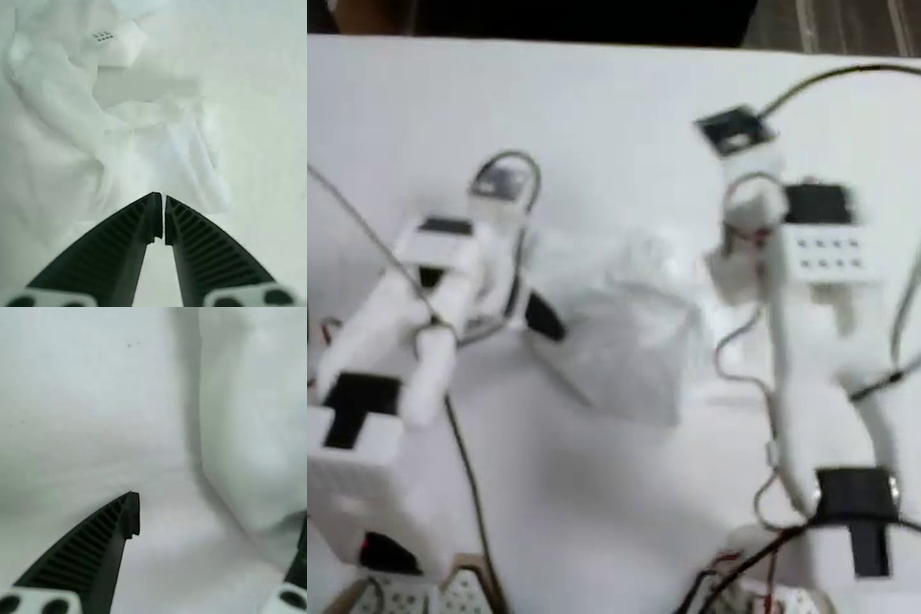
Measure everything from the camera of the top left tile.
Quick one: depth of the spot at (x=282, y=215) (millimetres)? I'd say 216 millimetres.
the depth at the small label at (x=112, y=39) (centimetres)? About 19.3 centimetres.
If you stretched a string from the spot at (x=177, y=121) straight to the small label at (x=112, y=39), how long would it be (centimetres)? Somewhere around 6.3 centimetres.
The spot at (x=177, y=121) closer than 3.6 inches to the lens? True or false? false
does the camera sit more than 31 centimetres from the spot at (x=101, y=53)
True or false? false
